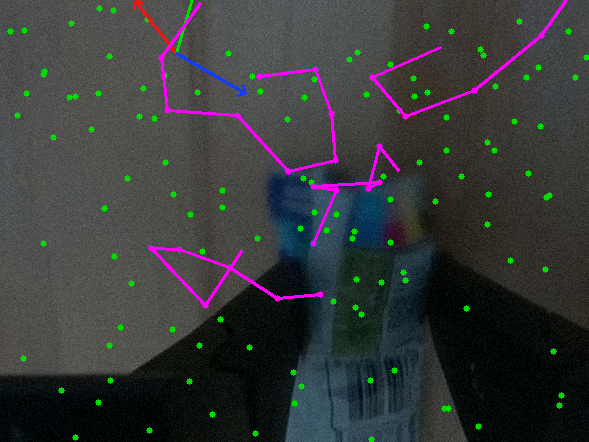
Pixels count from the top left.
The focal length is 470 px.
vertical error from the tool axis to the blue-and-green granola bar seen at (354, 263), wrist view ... Up: 0.9 centimeters
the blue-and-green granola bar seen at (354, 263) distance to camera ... 9.5 centimeters
